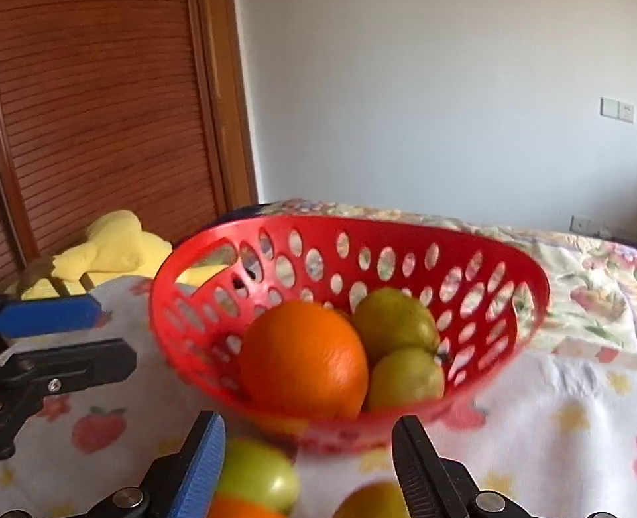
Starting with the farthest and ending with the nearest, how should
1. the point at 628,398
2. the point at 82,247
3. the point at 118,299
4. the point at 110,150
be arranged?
the point at 110,150
the point at 82,247
the point at 118,299
the point at 628,398

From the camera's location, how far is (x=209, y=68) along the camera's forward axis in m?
1.17

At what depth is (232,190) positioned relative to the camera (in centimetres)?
139.4

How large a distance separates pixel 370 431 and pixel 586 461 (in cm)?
16.0

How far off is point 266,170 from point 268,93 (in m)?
0.47

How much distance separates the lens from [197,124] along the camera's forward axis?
3.892 ft

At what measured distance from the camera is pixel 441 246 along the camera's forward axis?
319mm

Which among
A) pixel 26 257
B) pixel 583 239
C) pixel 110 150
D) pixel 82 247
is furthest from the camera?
pixel 583 239

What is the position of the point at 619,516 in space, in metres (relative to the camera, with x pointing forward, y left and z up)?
(0.155, -0.182, -0.143)

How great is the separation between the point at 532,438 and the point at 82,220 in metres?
0.98

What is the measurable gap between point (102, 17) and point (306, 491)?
3.595ft

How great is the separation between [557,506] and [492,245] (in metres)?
0.18

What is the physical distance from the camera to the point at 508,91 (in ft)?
5.32

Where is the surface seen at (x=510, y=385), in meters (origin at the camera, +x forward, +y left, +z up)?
(0.271, -0.145, -0.090)

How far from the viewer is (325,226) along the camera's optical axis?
0.35 meters

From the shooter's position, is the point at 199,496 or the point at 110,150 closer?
the point at 199,496

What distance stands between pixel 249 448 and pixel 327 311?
0.307 ft

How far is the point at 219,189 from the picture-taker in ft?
4.36

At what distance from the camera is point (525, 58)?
151.1 centimetres

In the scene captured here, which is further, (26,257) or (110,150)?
(110,150)

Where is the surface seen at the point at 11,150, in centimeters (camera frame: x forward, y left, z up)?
(66.5, 64.0, 25.7)

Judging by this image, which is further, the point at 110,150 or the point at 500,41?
the point at 500,41

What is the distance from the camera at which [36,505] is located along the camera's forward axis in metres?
0.19
